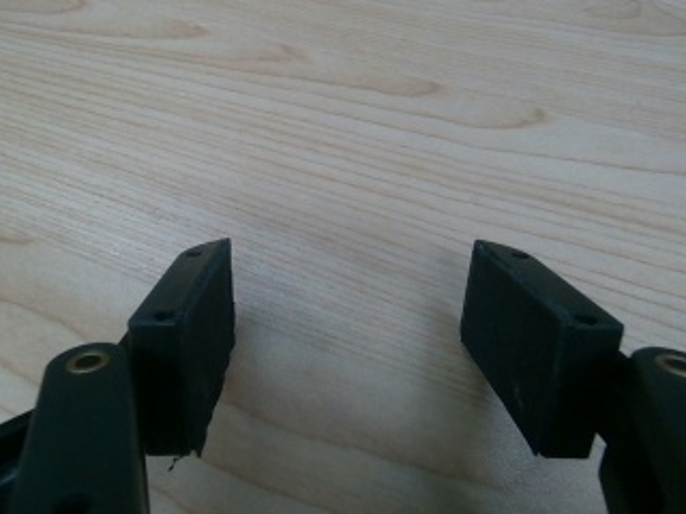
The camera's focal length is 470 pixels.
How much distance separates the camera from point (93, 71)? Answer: About 15.1 cm
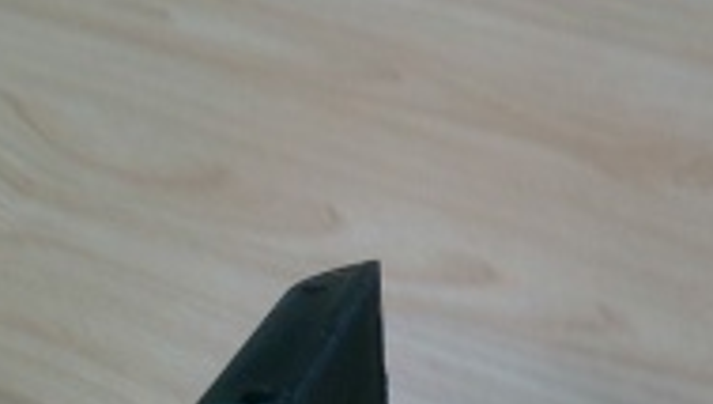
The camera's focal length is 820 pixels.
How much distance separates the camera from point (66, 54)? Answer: About 32.6 cm
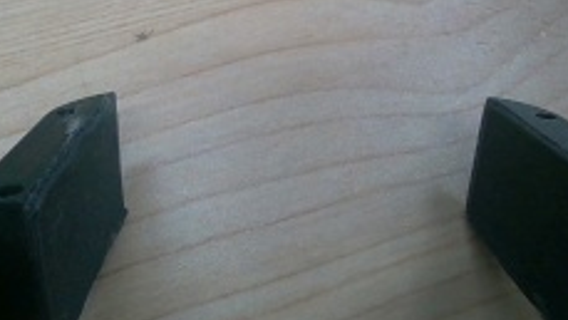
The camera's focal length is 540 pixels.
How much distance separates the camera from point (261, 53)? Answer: About 12.7 cm
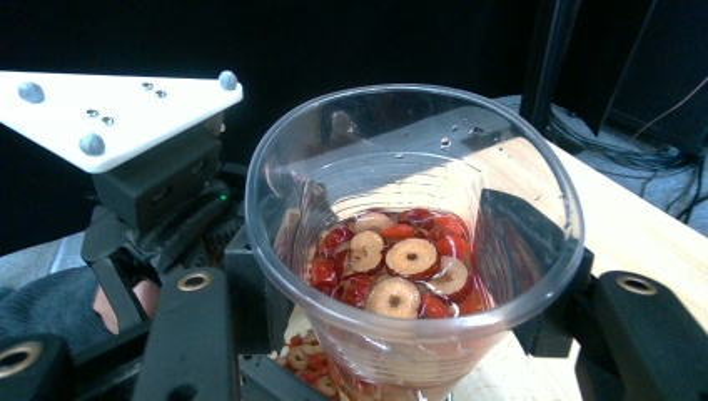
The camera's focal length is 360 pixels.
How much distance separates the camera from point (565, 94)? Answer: About 138.5 cm
